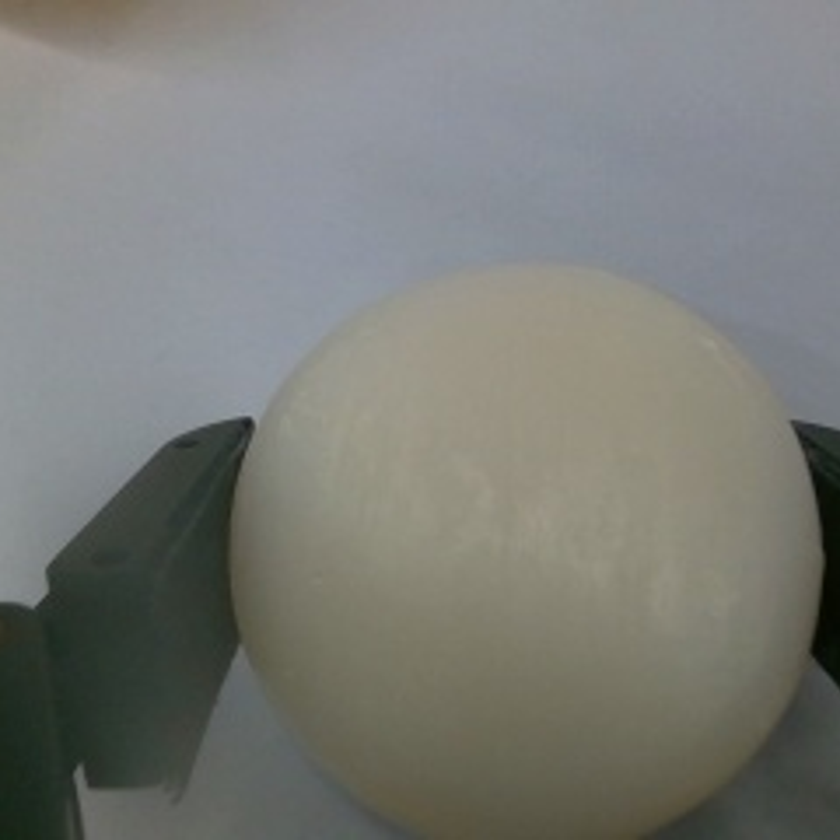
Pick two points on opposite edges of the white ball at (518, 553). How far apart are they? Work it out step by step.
True span ≈ 5.8 cm
Edge pixels: (232, 553), (820, 553)
Apparent span = 820 - 232 = 588 px
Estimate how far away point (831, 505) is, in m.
0.080
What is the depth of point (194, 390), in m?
0.133
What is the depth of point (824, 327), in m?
0.125
